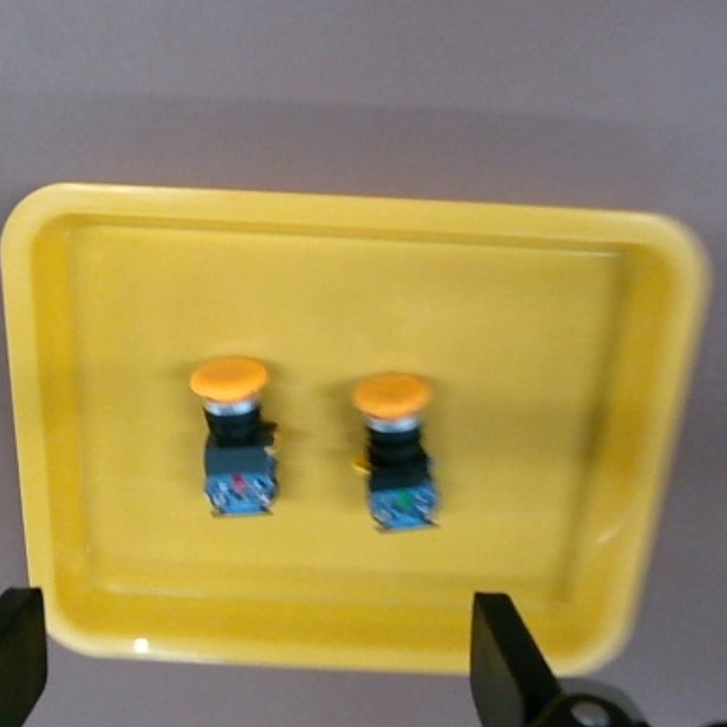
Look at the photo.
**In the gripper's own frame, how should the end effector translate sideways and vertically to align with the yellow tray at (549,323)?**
13.5 centimeters right and 4.6 centimeters up

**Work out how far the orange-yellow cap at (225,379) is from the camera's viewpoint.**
roughly 36.4 centimeters

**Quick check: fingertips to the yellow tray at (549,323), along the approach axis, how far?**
roughly 21.8 centimeters

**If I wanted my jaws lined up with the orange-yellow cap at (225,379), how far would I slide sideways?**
3.2 centimeters left

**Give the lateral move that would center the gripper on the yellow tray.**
13.5 centimeters right

